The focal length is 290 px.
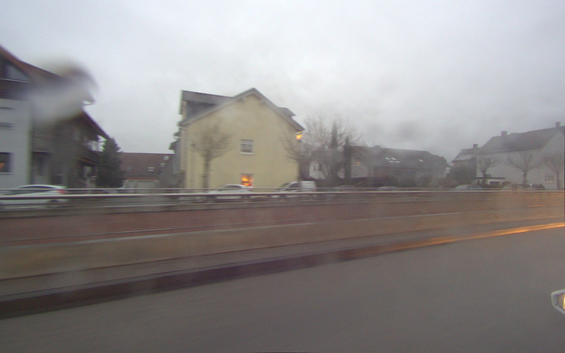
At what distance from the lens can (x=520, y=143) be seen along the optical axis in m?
46.1

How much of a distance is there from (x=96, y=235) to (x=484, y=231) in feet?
43.7

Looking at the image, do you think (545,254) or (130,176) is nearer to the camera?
(545,254)

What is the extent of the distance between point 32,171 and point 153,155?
158 ft

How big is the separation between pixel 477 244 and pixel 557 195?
9.52m

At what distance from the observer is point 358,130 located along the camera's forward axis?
32.6 m

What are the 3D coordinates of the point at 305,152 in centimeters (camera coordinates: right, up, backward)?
(131, 161, -1864)

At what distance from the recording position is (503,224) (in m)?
8.78

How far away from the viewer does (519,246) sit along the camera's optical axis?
6.59m

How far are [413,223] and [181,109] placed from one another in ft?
81.3

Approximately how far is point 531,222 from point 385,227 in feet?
19.6

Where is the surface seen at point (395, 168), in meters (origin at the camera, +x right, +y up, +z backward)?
(18.72, 1.63, -49.18)

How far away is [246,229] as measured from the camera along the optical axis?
1446 centimetres

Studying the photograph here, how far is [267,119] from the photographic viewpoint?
85.8ft

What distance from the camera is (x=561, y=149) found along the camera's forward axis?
150 ft

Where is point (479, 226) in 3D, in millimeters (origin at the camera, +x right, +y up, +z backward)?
(5763, -1364, -8587)

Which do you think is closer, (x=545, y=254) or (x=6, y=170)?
(x=545, y=254)

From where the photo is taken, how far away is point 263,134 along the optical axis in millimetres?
25944

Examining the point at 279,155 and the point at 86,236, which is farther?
the point at 279,155

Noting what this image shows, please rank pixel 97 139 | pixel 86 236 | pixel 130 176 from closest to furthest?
pixel 86 236, pixel 97 139, pixel 130 176

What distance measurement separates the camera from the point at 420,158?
165 ft

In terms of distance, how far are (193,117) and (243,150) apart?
488cm

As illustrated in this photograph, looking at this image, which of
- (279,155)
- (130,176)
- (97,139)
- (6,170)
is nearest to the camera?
(97,139)
